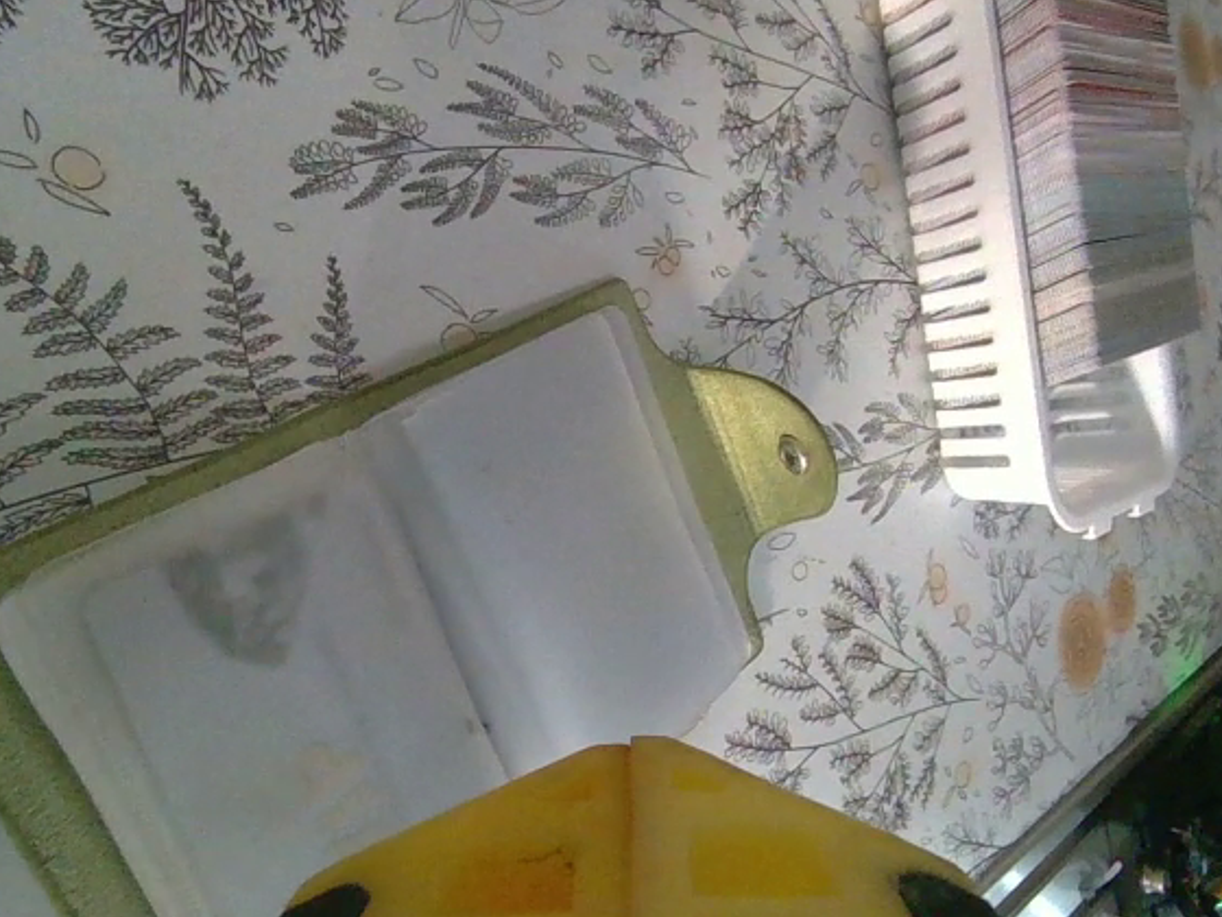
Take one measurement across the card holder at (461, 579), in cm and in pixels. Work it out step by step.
Real span ≈ 16.2 cm
Opposite edges: (10, 824), (784, 393)
Span in pixels = sqrt((784 - 10)^2 + (824 - 393)^2) = 886 px
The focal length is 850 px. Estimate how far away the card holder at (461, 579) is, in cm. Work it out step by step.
Depth = focal length * real span / span in pixels = 850 * 16.2 / 886 = 15.5 cm
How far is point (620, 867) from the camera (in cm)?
6.6
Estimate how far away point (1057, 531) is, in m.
0.34
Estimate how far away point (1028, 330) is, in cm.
24.9
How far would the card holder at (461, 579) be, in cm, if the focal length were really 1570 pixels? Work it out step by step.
Depth = focal length * real span / span in pixels = 1570 * 16.2 / 886 = 28.7 cm
